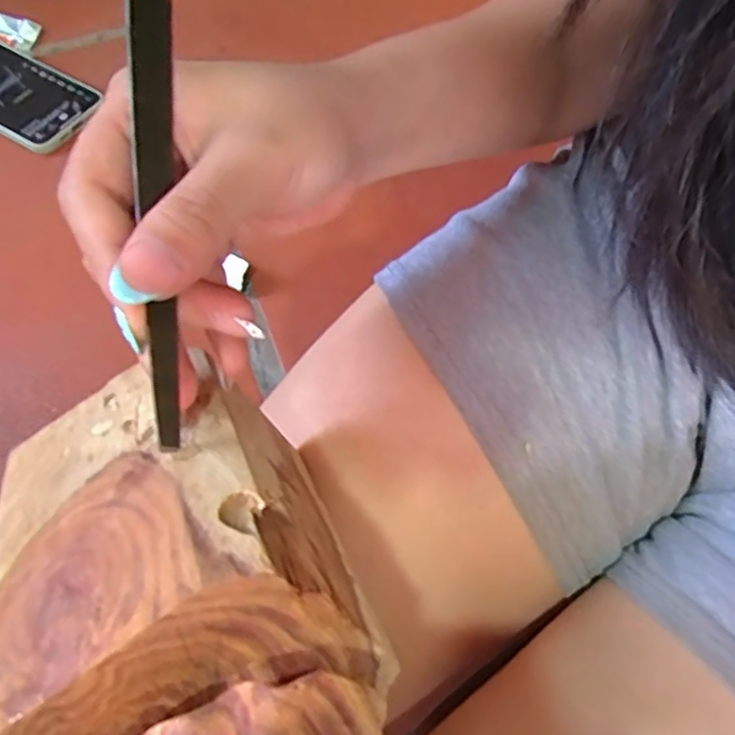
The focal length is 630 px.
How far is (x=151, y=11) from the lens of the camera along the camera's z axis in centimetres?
18.6

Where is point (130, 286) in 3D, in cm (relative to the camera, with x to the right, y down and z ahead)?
(-5.9, -2.0, 15.7)

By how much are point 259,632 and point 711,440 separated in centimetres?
20.5

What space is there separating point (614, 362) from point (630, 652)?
4.30 inches

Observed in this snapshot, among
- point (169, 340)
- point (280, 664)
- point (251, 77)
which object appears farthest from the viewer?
point (251, 77)

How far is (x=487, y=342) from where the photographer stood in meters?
0.260

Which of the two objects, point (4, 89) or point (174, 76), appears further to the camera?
point (4, 89)

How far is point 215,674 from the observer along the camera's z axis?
0.465ft

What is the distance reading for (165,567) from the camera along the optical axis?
0.461ft

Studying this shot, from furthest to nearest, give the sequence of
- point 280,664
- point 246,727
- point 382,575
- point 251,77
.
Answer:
1. point 382,575
2. point 251,77
3. point 280,664
4. point 246,727

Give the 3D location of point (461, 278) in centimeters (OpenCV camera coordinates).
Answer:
(4.2, -4.0, 28.0)

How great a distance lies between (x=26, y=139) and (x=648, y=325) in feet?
1.658

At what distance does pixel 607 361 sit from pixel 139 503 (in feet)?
0.623

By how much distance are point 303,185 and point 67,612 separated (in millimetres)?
133

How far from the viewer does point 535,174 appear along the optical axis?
318mm

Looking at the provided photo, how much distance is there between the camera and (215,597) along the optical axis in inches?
5.30

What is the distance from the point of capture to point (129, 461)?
177mm

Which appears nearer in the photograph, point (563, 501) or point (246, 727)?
point (246, 727)

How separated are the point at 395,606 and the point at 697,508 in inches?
5.43

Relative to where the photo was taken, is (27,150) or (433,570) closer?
(433,570)

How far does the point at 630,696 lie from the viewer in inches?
8.15

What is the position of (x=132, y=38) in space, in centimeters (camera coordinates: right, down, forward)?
(-6.8, -9.5, 17.9)

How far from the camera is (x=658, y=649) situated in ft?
0.737
